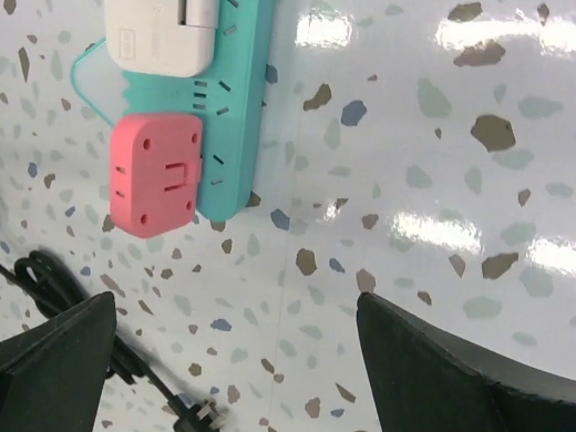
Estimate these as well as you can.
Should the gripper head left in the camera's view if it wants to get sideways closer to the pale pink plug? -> Yes
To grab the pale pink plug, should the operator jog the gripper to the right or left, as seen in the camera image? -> Left
